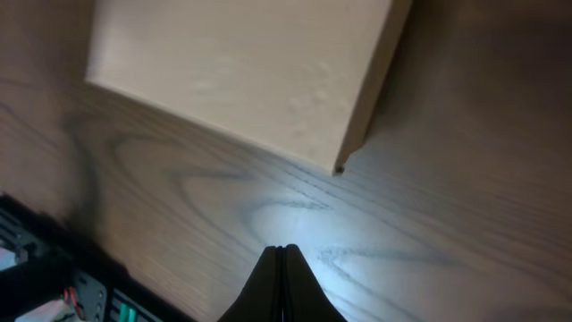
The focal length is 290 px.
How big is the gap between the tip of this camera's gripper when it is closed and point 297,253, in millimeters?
12

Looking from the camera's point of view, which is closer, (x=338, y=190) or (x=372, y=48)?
(x=372, y=48)

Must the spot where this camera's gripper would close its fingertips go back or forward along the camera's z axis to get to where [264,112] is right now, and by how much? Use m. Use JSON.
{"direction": "forward", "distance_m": 0.067}

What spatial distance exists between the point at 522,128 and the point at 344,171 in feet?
0.43

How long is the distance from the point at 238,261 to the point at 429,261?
0.614 feet

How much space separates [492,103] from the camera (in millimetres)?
206

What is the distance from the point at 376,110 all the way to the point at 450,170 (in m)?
0.07

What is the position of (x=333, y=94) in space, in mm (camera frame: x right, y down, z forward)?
(25, -33, 146)

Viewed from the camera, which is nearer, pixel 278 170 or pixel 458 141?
pixel 458 141

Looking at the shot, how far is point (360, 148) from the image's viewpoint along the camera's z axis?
0.803 feet

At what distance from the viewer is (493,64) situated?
0.20m

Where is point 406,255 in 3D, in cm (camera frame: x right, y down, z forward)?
(10.3, 8.0, 24.3)

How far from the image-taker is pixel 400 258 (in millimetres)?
245

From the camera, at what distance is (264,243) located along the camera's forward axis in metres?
0.30

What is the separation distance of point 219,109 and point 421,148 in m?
0.16

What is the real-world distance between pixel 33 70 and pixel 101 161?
18.1 centimetres

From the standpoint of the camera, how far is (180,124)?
0.32 meters

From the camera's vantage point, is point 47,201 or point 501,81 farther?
point 47,201

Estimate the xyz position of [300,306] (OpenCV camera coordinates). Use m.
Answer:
(0.004, 0.031, 0.061)

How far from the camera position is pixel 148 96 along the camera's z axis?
0.19m

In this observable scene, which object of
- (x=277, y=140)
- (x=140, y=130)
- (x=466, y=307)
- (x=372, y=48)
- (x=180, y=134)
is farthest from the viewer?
(x=140, y=130)

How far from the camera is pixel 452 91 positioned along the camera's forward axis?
8.45 inches

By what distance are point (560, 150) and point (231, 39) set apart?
0.749ft

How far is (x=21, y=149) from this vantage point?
1.489 feet

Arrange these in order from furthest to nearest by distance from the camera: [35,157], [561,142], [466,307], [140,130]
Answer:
1. [35,157]
2. [140,130]
3. [466,307]
4. [561,142]

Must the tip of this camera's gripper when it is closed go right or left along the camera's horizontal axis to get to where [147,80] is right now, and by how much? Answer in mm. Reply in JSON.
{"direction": "left", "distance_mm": 91}

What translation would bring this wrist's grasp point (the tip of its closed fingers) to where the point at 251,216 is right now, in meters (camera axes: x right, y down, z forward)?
(-0.032, 0.024, 0.204)
